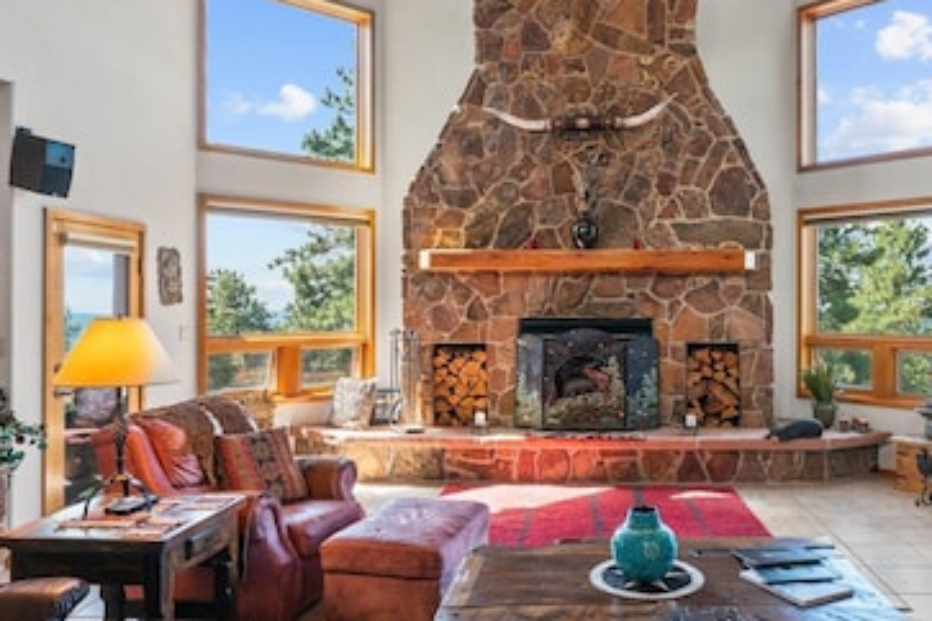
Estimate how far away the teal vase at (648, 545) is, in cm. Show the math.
Edges: (644, 504), (644, 586)
True size ≈ 26.6 cm
Size in pixels = 586 − 504 = 82 px
Focal length ≈ 810 px
Depth = focal length × true size ÷ size in pixels = 810 × 26.6 ÷ 82 = 262.8 cm
